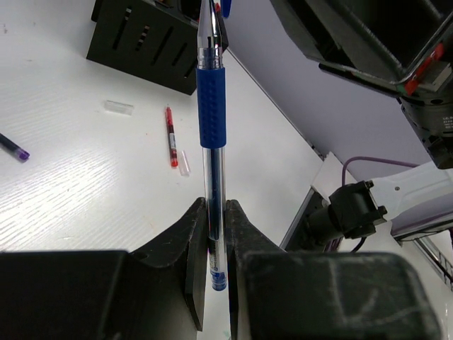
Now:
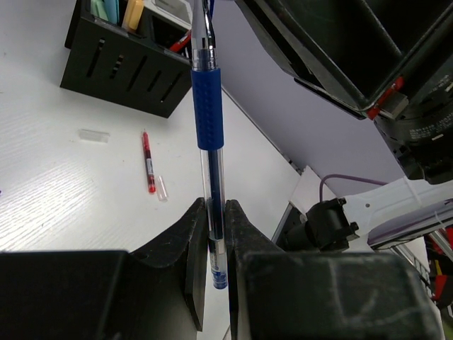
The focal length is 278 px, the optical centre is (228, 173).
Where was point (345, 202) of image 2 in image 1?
[372, 185]
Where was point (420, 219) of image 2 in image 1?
[449, 210]
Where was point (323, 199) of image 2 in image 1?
[347, 183]
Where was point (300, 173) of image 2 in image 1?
[323, 159]
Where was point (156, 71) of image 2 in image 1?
[181, 43]
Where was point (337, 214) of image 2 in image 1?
[363, 197]
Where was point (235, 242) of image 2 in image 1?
on the gripper
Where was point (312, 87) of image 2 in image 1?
moved
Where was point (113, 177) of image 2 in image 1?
[136, 149]
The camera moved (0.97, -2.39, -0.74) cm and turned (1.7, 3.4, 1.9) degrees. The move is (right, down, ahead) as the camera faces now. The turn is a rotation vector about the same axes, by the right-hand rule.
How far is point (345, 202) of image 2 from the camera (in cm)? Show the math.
In image 1: (372, 185)
Lens distortion: small
With the camera's turn undone = (372, 185) rotated by (-1.7, -3.4, -1.9) degrees = (352, 188)
Disparity in y = 188 − 202 = -14 px
Pixels from centre = 188 − 173 = 15 px
Depth = (focal length × move down − pixels from centre × move ahead) / disparity = (278 × (-2.39) − 15 × (-0.74)) / (-14) = (-664.42 − (-11.1)) / (-14) = -653.32 / (-14) = 46.7 cm
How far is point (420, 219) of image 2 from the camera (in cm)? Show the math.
In image 1: (449, 210)
Lens distortion: small
With the camera's turn undone = (449, 210) rotated by (-1.7, -3.4, -1.9) degrees = (425, 210)
Disparity in y = 210 − 219 = -9 px, too small to triangulate
Estimated depth ≈ 69.9 cm
